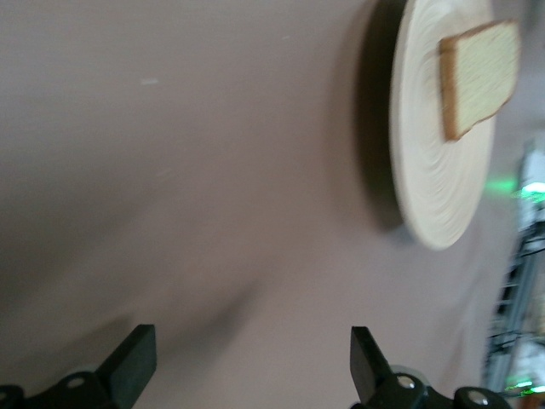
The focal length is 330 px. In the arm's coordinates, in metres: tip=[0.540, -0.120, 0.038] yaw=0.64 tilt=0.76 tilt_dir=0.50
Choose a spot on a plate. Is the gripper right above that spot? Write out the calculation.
Plate: at (439, 175)
Where the gripper would land: (213, 308)
Gap right in the image ~ 0.308 m
Gap up in the image ~ 0.056 m
Image right, in the arm's axes = (cos(yaw), sin(yaw)) = (cos(0.64), sin(0.64)) = (0.802, 0.597)
Image up, in the arm's axes = (-sin(yaw), cos(yaw)) = (-0.597, 0.802)
Move = gap right * image right + gap up * image up = 0.308 * (0.802, 0.597) + 0.056 * (-0.597, 0.802) = (0.214, 0.229) m
Target = tip + move = (0.540, -0.120) + (0.214, 0.229) = (0.754, 0.109) m
Distance to move = sqrt(0.214**2 + 0.229**2) = 0.313 m
Lined up (within 0.02 m)? 0.313 >= 0.02, so no
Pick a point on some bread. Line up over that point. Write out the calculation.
Bread: at (479, 59)
Where the gripper would land: (213, 308)
Gap right in the image ~ 0.347 m
Gap up in the image ~ 0.186 m
Image right, in the arm's axes = (cos(yaw), sin(yaw)) = (cos(0.64), sin(0.64)) = (0.802, 0.597)
Image up, in the arm's axes = (-sin(yaw), cos(yaw)) = (-0.597, 0.802)
Move = gap right * image right + gap up * image up = 0.347 * (0.802, 0.597) + 0.186 * (-0.597, 0.802) = (0.167, 0.356) m
Target = tip + move = (0.540, -0.120) + (0.167, 0.356) = (0.707, 0.236) m
Distance to move = sqrt(0.167**2 + 0.356**2) = 0.393 m
Lined up before moving (within 0.02 m)? 0.393 >= 0.02, so no
